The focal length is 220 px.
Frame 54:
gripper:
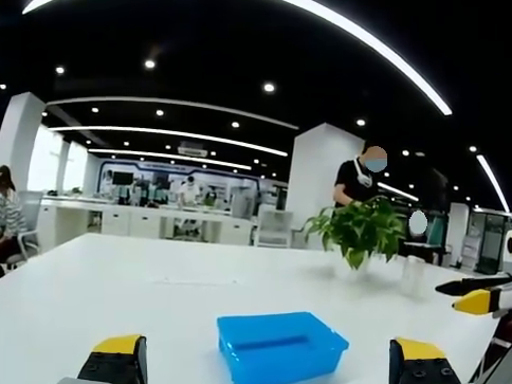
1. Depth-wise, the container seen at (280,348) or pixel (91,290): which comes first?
the container seen at (280,348)
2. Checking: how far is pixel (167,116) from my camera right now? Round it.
~442 centimetres
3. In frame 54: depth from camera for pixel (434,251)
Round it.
~140 centimetres
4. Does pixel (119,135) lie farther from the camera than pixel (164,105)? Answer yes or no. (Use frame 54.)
yes
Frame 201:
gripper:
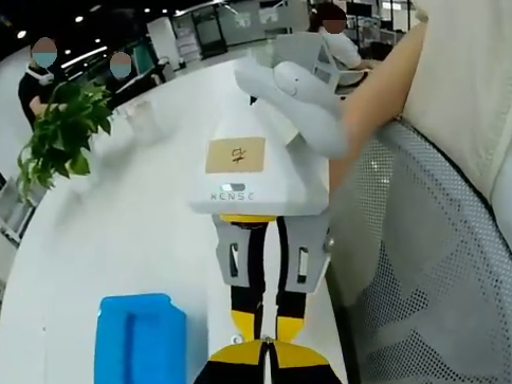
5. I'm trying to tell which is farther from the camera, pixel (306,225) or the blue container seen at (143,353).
the blue container seen at (143,353)
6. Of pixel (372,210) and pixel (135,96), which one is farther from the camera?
pixel (135,96)
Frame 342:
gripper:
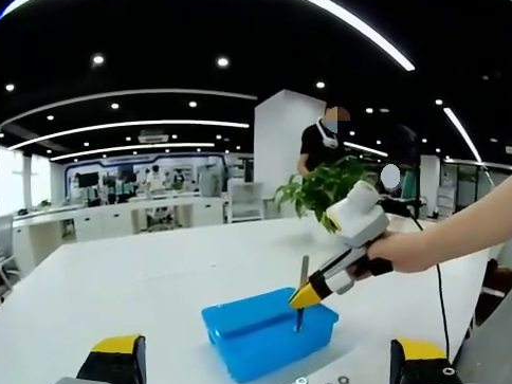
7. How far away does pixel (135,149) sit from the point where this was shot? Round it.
~517 centimetres
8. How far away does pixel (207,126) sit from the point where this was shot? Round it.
~541 centimetres
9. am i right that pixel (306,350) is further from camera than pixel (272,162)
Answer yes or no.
no
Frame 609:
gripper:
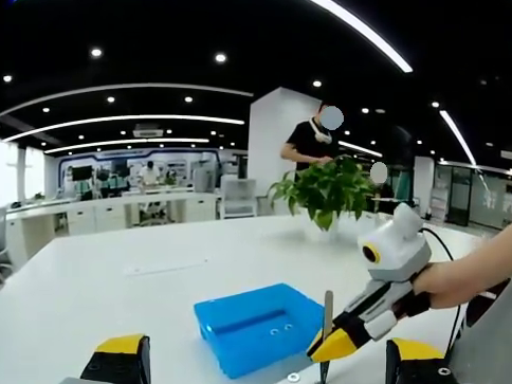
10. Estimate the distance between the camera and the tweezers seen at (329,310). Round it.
~20 centimetres
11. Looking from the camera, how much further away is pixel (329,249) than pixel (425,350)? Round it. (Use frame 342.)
~69 centimetres
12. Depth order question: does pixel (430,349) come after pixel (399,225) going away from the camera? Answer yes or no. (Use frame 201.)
no
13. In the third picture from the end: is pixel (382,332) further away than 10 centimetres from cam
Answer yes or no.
yes
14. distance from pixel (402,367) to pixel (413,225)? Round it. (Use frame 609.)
~19 centimetres
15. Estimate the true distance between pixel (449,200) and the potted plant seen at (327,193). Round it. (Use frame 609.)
~559 centimetres
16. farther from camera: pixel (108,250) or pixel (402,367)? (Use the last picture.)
pixel (108,250)
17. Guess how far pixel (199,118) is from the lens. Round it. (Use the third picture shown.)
~507 centimetres
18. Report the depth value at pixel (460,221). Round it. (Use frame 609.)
~367 centimetres
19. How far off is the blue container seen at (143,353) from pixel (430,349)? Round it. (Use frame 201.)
~34 centimetres
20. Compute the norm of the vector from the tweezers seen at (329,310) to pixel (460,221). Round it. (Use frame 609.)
~595 centimetres
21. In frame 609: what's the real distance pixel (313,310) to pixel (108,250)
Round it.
~72 centimetres
